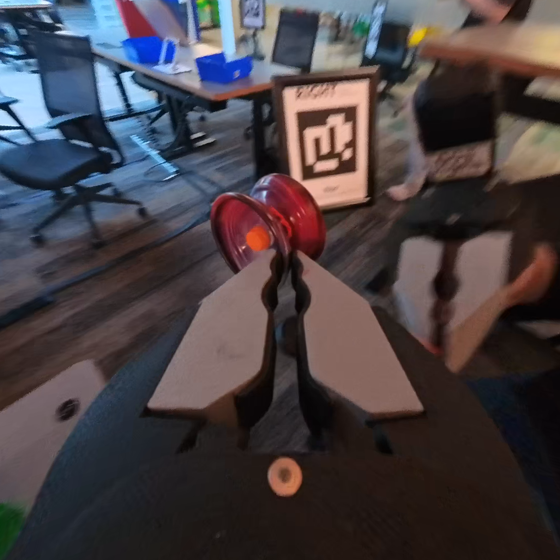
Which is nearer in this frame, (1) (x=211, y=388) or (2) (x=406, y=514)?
(2) (x=406, y=514)

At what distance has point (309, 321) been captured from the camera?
89mm

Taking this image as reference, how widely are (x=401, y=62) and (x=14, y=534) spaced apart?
429.6 centimetres

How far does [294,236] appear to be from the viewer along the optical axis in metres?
0.143

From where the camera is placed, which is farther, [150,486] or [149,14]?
[149,14]

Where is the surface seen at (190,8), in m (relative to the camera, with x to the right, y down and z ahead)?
(-1.475, -4.462, 4.682)

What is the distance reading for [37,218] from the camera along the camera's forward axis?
6.720 feet

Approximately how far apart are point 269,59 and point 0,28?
3.919 m

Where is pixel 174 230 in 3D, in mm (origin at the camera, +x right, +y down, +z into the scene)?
(-731, -344, 1984)

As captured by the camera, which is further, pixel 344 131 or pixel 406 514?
pixel 344 131

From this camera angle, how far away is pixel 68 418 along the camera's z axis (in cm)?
47.9

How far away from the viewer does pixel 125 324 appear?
1483 millimetres

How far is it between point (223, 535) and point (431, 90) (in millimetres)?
211

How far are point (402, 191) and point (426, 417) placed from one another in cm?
258.2

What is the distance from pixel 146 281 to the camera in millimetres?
1678

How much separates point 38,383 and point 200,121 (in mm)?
3040

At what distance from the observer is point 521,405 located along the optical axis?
0.303 metres

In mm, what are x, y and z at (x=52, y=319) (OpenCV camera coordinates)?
(-1172, 203, 1498)

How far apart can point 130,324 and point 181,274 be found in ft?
1.292

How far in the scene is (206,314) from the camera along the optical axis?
0.091 m

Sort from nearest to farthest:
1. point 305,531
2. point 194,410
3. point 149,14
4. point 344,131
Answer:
point 305,531
point 194,410
point 344,131
point 149,14

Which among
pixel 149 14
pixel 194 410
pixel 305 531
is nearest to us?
pixel 305 531

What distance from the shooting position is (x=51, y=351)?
1.384m
